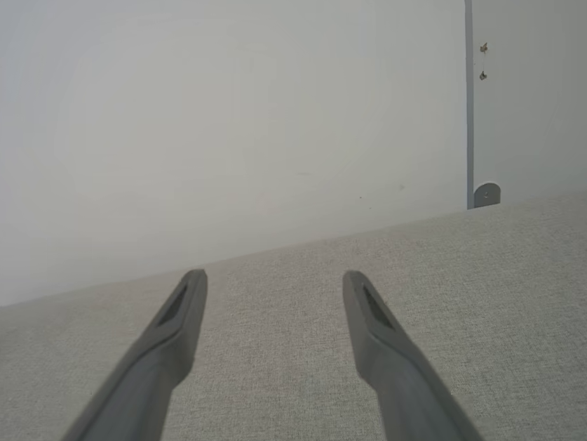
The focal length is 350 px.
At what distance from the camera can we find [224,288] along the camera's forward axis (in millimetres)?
362

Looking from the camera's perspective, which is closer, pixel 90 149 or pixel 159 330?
pixel 159 330

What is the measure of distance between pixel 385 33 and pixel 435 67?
8.3cm

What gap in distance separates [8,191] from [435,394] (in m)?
0.757

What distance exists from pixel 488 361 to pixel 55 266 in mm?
745

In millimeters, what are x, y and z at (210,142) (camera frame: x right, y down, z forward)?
(-128, -122, 543)

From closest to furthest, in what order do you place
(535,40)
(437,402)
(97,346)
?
(437,402) < (97,346) < (535,40)

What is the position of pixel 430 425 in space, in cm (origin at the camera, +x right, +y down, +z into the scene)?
(2.6, 3.8, 6.3)

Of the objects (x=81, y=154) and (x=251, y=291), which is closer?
(x=251, y=291)

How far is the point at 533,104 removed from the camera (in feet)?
1.827

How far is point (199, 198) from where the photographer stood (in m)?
0.586

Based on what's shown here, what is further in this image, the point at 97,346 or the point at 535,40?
the point at 535,40

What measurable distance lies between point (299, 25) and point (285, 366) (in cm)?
42.9

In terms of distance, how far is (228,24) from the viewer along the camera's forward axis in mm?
476

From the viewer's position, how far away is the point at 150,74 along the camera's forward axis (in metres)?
0.503

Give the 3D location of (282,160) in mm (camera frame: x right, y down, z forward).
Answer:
(-16, -94, 553)

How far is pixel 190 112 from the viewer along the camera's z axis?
1.723ft

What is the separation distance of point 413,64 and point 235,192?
317 mm

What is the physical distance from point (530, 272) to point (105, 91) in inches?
22.49

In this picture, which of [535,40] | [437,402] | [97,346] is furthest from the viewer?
[535,40]

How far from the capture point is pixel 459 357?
0.221m

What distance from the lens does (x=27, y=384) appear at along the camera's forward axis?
30.4cm

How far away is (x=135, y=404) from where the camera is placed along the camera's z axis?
0.206ft
